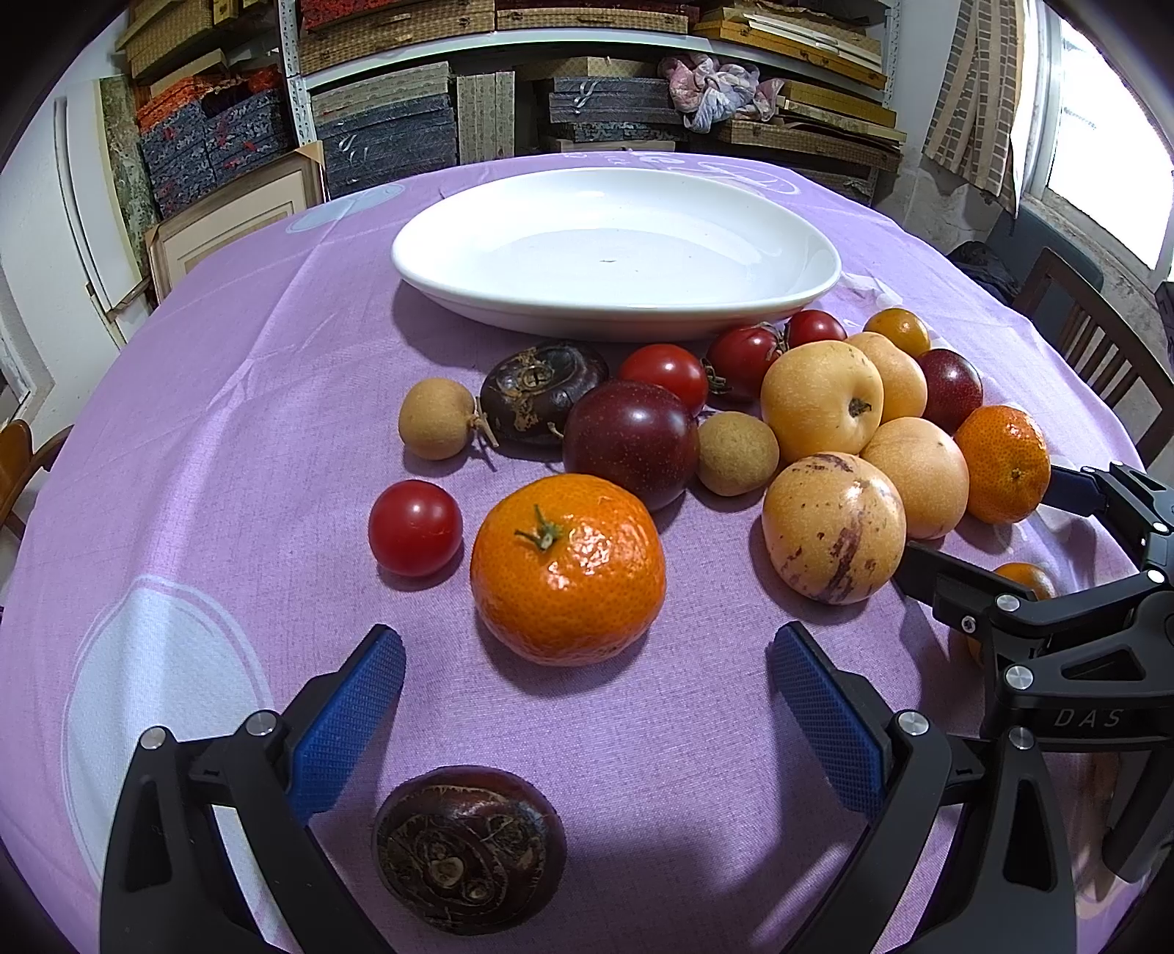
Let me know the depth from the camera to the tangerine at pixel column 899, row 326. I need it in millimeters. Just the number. 166
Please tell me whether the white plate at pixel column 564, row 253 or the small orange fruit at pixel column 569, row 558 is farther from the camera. white plate
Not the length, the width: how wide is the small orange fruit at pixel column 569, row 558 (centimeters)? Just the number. 4.2
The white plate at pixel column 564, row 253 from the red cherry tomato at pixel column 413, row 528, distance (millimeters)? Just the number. 206
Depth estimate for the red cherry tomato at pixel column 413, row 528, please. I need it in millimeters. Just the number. 112
